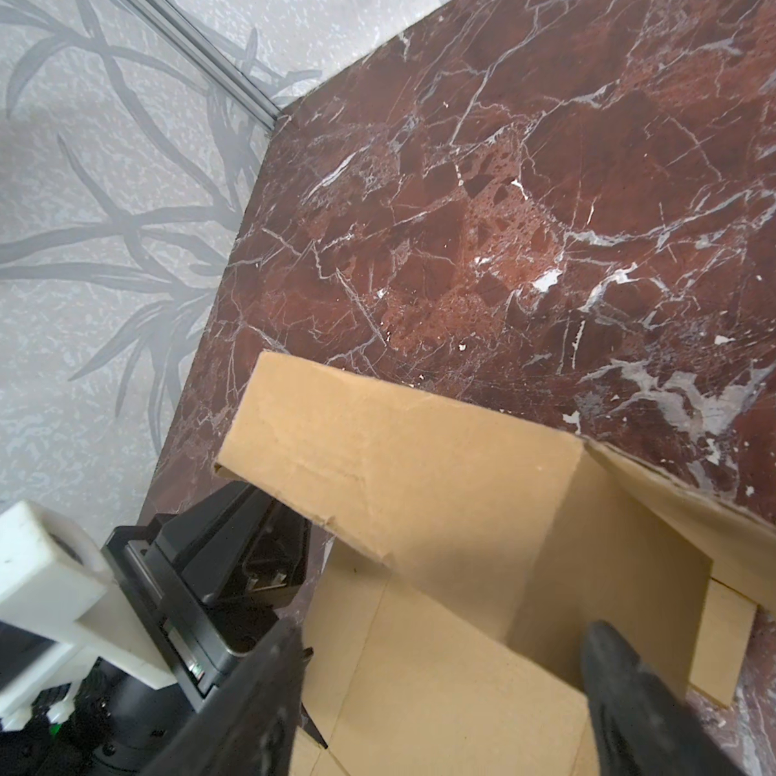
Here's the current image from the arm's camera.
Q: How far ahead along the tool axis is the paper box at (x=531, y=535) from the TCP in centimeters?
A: 1.8
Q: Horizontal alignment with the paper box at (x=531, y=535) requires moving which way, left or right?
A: right
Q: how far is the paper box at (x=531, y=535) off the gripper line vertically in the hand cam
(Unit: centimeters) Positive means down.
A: -1.1
